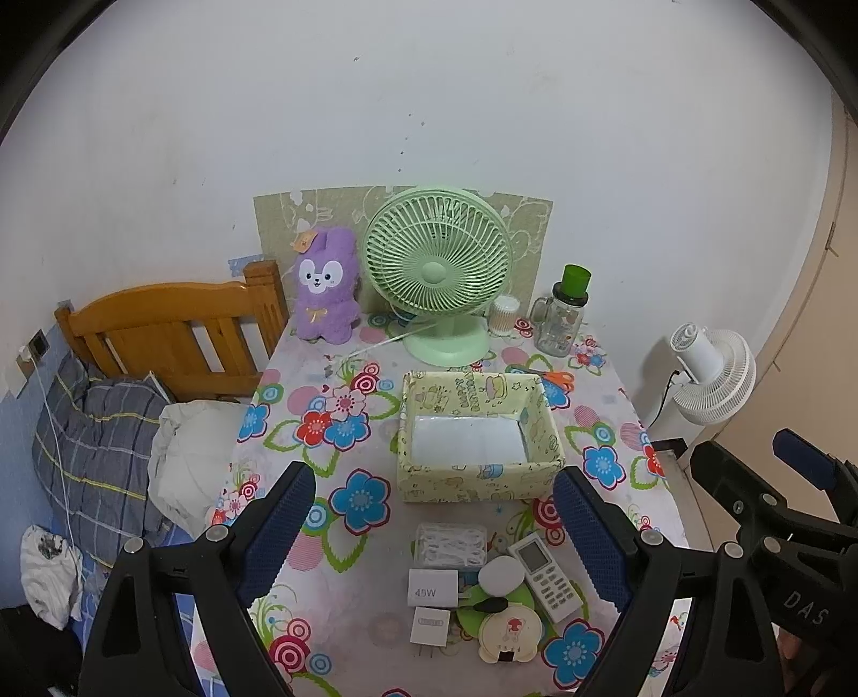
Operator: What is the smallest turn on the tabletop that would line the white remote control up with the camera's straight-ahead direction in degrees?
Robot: 28
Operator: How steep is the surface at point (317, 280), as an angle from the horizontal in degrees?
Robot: 55
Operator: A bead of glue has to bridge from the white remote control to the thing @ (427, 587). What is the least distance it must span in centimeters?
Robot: 7.2
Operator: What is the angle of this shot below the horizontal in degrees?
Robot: 40
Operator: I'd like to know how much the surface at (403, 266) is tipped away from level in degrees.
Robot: 84
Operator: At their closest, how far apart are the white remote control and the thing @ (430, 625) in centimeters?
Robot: 10.3
